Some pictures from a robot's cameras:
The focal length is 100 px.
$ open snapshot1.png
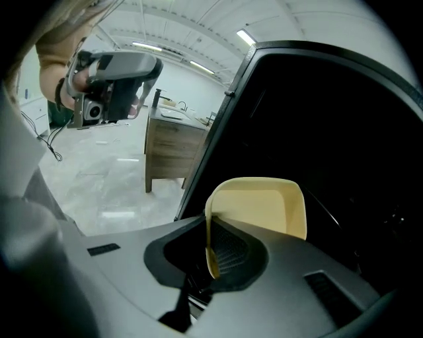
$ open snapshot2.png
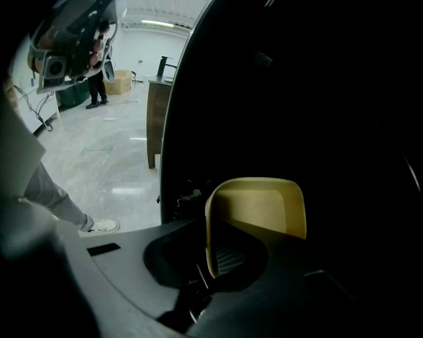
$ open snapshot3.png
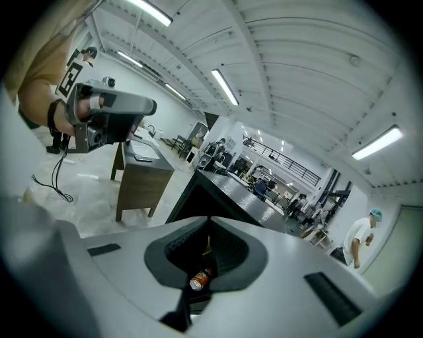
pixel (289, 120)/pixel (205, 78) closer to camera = pixel (289, 120)
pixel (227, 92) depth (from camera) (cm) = 201.2
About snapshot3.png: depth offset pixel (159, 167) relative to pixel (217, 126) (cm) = -290.1
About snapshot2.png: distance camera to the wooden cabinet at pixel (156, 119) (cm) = 62.0
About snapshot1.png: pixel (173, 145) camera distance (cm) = 79.6
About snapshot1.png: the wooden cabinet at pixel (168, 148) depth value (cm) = 78.9
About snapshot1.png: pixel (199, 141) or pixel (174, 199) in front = pixel (199, 141)
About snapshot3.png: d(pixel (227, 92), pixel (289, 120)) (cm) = 166.9
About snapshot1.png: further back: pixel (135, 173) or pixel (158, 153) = pixel (135, 173)
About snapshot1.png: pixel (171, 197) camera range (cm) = 112.4
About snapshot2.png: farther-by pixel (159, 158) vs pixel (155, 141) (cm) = 37.9
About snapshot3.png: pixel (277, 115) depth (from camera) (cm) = 216.1
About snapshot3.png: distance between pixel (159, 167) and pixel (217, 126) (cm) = 341.1
